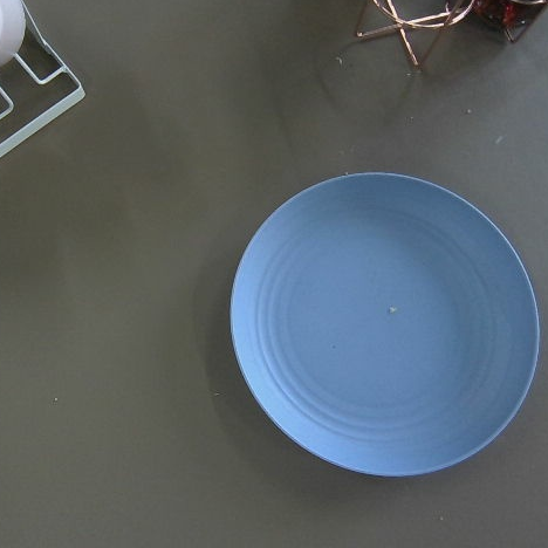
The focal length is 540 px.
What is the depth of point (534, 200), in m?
0.447
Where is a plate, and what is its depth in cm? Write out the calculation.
Pixel: (385, 328)
Edges: (274, 213), (495, 435)
Size in the image = sqrt((495 - 274)**2 + (435 - 213)**2) = 313 px
Real size ~ 22.4 cm
Depth = focal length * real size / size in the image = 540 * 22.4 / 313 = 38.6 cm
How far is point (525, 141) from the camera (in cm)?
45.9
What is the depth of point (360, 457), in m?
0.391
